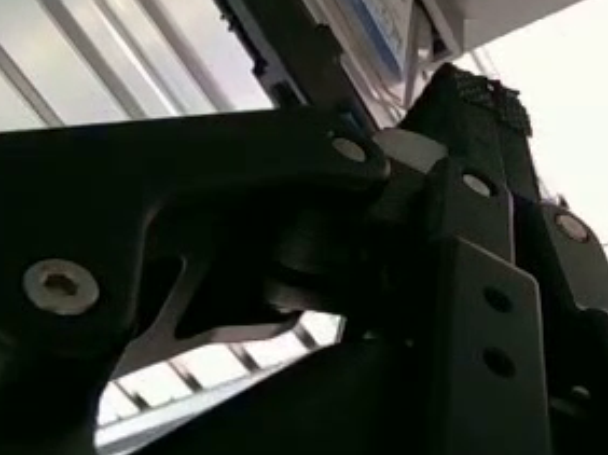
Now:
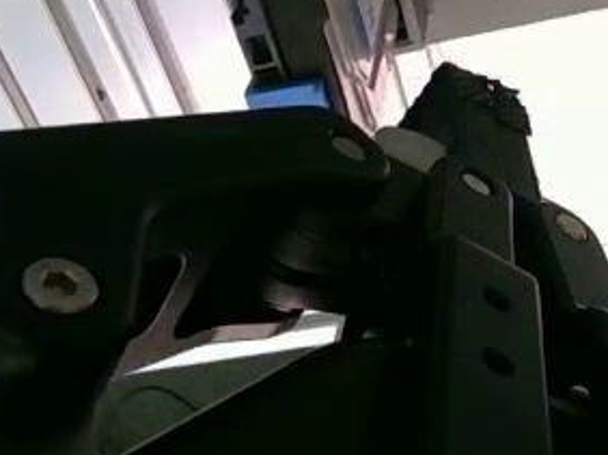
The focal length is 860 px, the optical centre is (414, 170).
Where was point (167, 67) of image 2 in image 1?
hidden
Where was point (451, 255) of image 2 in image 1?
on the gripper
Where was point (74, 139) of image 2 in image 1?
on the gripper
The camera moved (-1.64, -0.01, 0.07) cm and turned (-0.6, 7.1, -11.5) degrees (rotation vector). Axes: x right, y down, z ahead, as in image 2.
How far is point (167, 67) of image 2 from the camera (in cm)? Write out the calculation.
In image 1: hidden, so can't triangulate
Estimated depth: about 39.2 cm
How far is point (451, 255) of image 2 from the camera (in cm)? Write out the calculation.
In image 1: it moves with the camera, so can't triangulate
Estimated depth: about 9.7 cm
